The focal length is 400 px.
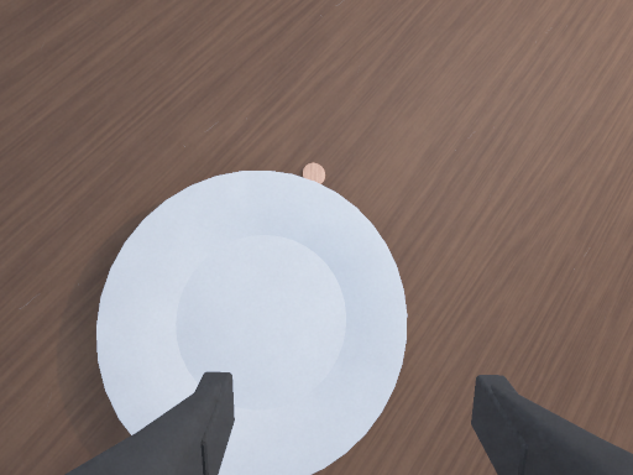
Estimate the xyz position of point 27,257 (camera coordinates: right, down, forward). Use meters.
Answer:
(-0.199, 0.014, 0.279)

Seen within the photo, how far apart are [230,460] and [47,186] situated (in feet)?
0.769

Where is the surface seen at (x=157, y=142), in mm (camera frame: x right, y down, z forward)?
(-124, -74, 315)

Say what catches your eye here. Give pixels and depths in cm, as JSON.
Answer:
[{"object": "plate", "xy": [257, 317], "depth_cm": 31.6}, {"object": "coin", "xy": [314, 172], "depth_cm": 35.0}]

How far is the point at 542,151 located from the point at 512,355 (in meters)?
0.218

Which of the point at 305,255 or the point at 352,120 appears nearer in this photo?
the point at 305,255

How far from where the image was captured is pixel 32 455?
0.264 metres

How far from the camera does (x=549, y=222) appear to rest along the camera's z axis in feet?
1.391

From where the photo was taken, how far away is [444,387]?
0.360 meters

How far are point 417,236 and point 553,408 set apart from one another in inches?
8.51

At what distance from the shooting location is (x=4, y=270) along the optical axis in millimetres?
274

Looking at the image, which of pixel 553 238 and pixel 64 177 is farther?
pixel 553 238

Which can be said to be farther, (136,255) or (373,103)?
(373,103)

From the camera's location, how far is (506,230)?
0.405 metres

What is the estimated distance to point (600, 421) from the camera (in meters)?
0.407

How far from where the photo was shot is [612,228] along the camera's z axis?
0.450m

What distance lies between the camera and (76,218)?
0.955 feet

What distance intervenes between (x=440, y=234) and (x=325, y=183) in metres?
0.121
